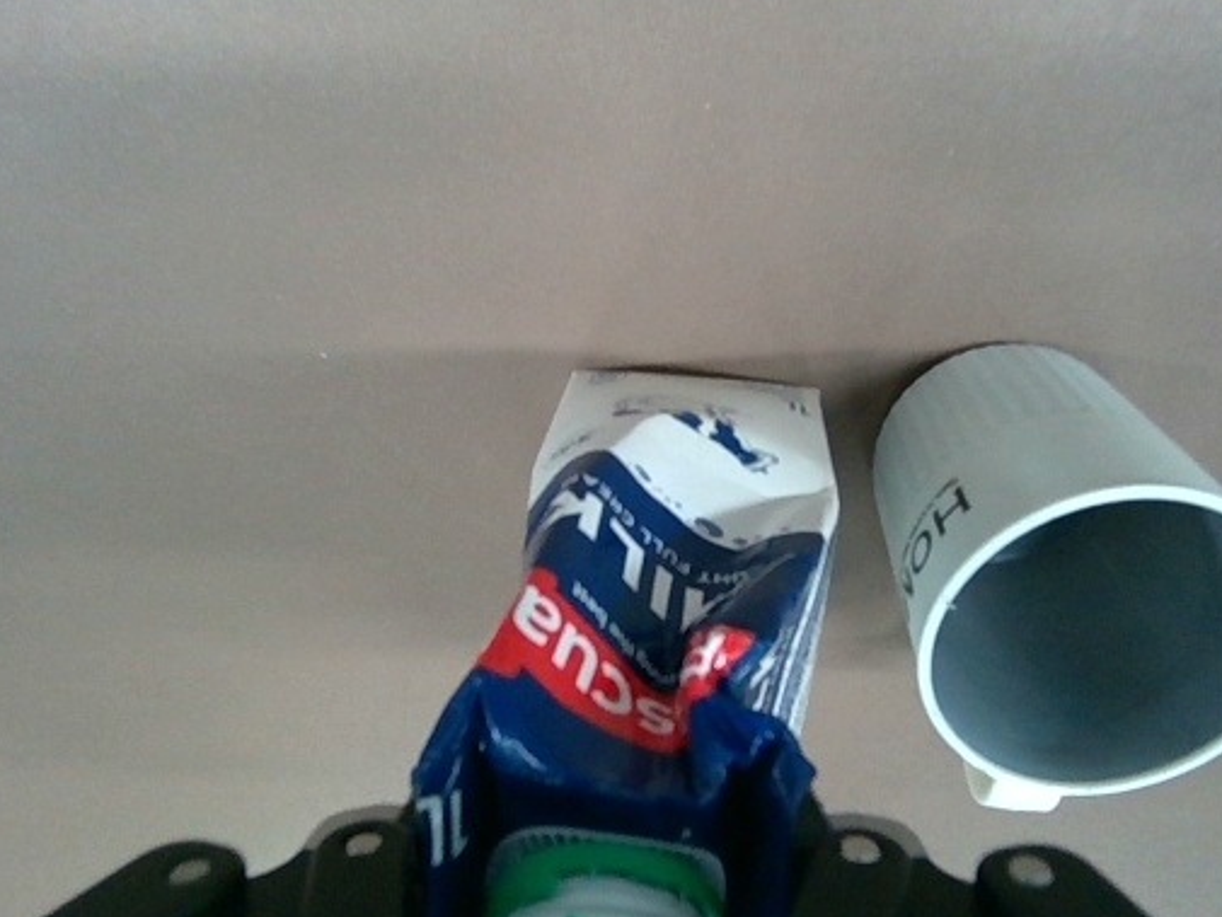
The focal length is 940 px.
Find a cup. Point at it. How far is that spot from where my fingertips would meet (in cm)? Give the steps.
Where the fingertips would meet: at (621, 802), depth ≈ 16.4 cm
Cup: at (1111, 618), depth ≈ 25.8 cm
Ahead = object depth - fingertip depth = 25.8 - 16.4 = 9.4 cm
Right of the fingertips ≈ 13.0 cm
Down from the fingertips ≈ -1.5 cm
Straight-line distance = √(ahead² + right² + down²) = √(9.4² + 13.0² + (-1.5)²) = 16.1 cm
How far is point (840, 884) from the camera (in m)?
0.108
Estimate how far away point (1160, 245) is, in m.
0.257
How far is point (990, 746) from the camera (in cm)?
22.0
